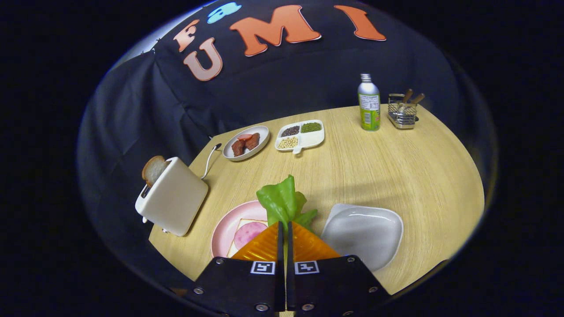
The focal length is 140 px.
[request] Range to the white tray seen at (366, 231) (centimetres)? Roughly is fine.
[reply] 19 centimetres.
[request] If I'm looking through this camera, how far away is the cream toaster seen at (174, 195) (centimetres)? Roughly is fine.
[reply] About 29 centimetres from the camera.
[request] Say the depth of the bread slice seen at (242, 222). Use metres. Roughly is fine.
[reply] Maybe 0.26 metres.
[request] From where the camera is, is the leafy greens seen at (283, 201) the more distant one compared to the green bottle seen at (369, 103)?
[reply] no
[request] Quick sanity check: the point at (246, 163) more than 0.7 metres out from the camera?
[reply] no
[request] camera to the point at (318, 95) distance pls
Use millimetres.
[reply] Roughly 604 millimetres.
